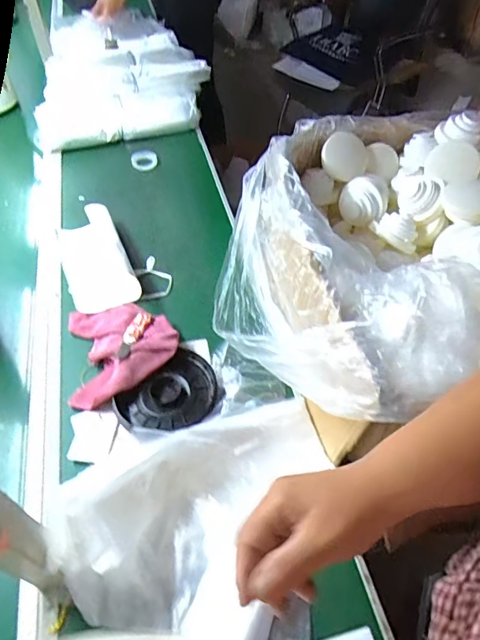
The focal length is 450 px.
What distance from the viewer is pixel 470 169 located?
2.576ft

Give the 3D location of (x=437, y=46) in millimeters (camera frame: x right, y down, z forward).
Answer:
(903, -1255, 2052)

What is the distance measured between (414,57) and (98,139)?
176.0 cm

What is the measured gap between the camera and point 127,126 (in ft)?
3.593

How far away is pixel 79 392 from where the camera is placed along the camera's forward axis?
649 mm

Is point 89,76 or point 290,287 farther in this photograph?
point 89,76

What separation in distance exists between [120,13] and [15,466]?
1.510 metres

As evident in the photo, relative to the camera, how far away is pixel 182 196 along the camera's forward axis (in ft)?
3.183

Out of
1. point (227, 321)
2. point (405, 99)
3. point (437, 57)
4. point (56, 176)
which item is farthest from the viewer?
point (405, 99)

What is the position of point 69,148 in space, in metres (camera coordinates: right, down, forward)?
(-0.408, -0.411, 1.083)

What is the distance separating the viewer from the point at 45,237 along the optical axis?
87.5 cm

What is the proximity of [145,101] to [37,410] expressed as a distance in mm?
848

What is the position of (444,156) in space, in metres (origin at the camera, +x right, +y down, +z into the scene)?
(0.364, -0.290, 0.797)

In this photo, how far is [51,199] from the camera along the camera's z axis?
0.963 meters

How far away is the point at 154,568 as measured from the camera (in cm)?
50.8

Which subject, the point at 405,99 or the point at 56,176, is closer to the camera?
the point at 56,176

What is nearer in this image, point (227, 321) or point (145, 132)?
point (227, 321)

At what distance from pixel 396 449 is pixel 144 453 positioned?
0.305 metres

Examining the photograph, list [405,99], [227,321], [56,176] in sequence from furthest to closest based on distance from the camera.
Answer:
[405,99] → [56,176] → [227,321]

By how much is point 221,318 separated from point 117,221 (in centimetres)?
33.7

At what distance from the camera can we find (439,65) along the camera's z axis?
221.4 centimetres

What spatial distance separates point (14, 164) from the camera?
1.155 m

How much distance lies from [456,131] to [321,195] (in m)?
0.264
